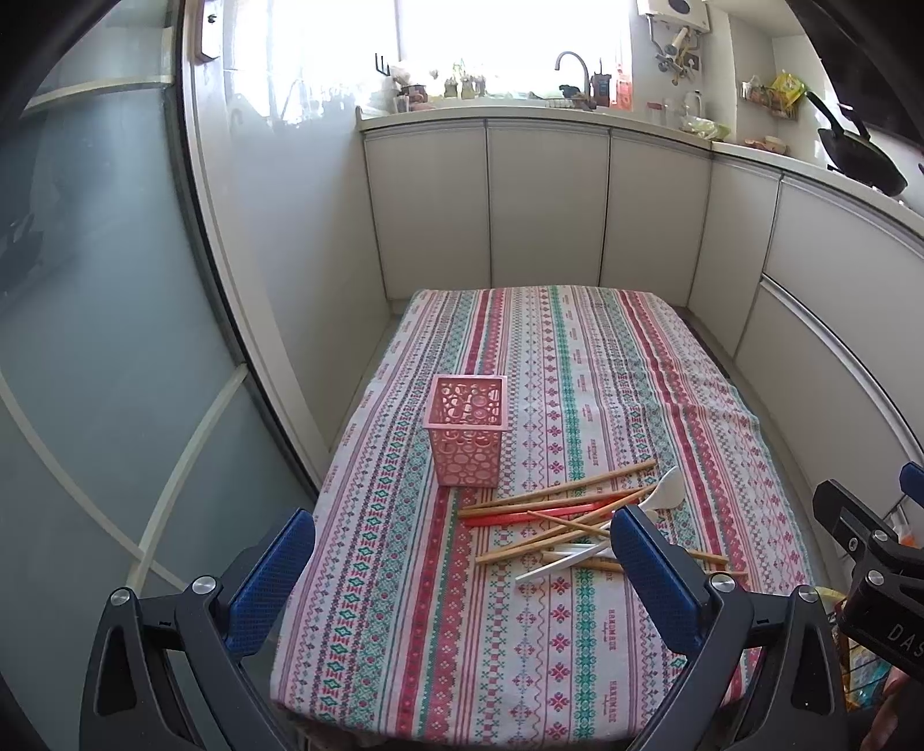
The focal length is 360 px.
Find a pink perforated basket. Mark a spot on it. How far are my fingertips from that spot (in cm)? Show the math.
Where the fingertips would meet: pixel (463, 497), depth ≈ 13.1 cm
Pink perforated basket: pixel (466, 413), depth ≈ 40.2 cm
Forward = object depth − fingertip depth = 40.2 − 13.1 = 27.1 cm
Right of the fingertips ≈ 0.3 cm
Down from the fingertips ≈ -2.6 cm
Total distance = √(forward² + right² + down²) = √(27.1² + 0.3² + (-2.6)²) = 27.2 cm
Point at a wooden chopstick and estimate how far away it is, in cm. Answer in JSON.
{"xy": [643, 465], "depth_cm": 39.0}
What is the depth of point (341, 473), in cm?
40.7
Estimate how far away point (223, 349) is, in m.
0.344
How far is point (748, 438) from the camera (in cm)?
40.4
